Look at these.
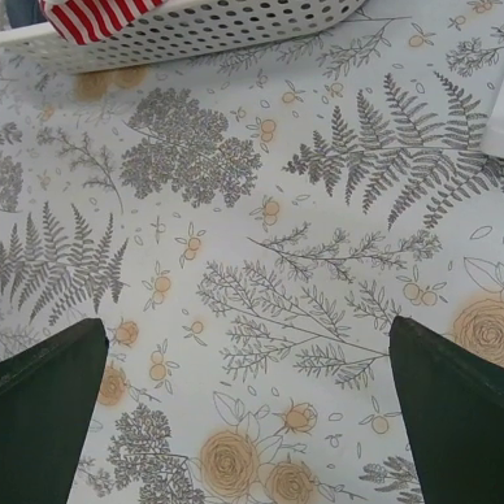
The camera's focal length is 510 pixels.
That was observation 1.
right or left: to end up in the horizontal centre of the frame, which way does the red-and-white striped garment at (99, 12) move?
right
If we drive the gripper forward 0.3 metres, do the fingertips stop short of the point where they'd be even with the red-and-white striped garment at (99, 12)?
no
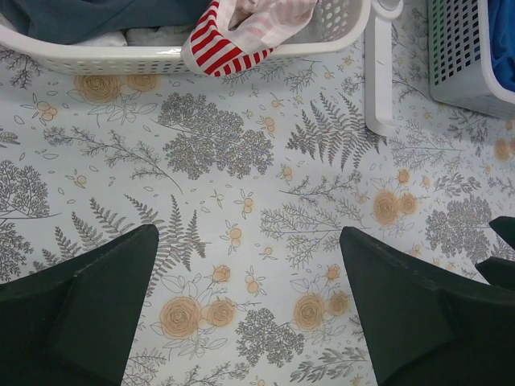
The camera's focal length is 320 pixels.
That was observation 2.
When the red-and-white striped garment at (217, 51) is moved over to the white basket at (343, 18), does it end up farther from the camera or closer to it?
farther
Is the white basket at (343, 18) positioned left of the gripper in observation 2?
no
